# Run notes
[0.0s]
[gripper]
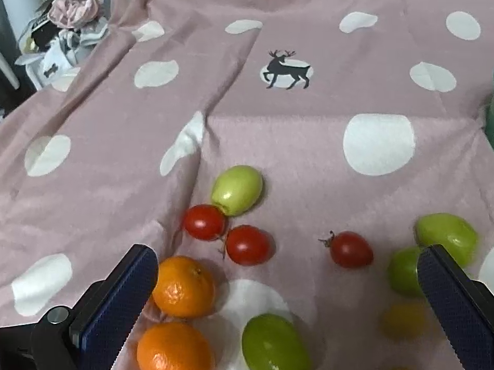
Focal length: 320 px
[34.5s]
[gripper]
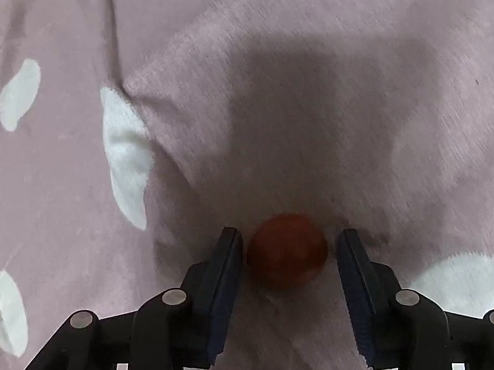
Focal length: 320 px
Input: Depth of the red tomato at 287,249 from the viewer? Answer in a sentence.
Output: In camera coordinates, the red tomato at 287,249 has a depth of 0.109 metres.
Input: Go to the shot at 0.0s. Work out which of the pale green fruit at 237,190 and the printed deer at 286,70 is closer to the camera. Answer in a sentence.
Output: Of the pale green fruit at 237,190 and the printed deer at 286,70, the one in front from the camera's view is the pale green fruit.
